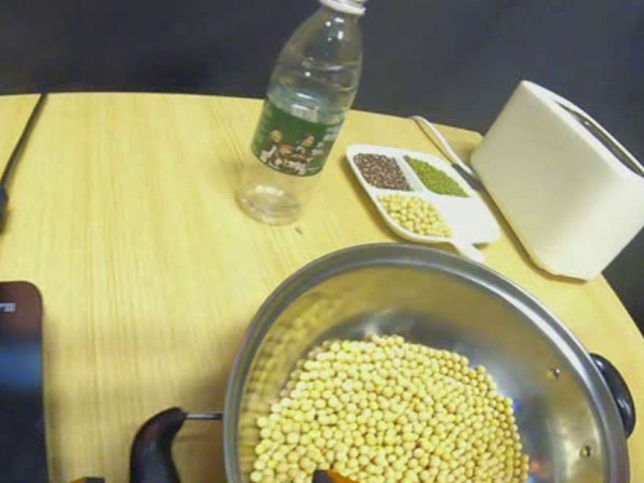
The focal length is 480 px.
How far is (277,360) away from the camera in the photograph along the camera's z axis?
0.24 m

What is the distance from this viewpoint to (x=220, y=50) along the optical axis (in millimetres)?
546

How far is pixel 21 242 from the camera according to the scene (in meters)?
0.27

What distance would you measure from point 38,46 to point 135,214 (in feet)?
1.09

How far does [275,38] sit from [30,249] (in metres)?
0.45

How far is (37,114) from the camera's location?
38.4cm

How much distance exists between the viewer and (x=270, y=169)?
34.2 cm

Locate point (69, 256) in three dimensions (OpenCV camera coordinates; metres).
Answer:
(-0.167, 0.009, 0.275)

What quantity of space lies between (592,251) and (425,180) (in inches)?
7.87

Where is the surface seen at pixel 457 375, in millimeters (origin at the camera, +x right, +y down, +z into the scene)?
(98, 100, 301)

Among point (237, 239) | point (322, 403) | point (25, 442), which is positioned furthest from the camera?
point (237, 239)

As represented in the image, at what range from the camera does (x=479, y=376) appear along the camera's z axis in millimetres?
303

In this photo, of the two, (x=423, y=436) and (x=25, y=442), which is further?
(x=423, y=436)

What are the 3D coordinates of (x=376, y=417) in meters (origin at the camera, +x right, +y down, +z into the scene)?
(0.038, 0.119, 0.264)

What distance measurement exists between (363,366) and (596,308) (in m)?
0.35

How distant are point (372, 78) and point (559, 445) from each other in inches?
23.84

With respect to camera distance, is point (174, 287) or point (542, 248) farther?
point (542, 248)

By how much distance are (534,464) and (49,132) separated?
1.673ft

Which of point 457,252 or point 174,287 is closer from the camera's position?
point 174,287

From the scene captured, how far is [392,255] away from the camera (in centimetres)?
28.0

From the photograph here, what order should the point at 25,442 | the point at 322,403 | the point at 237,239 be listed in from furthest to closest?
the point at 237,239
the point at 322,403
the point at 25,442

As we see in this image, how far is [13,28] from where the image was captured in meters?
0.41

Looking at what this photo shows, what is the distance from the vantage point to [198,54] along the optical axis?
53.9 centimetres
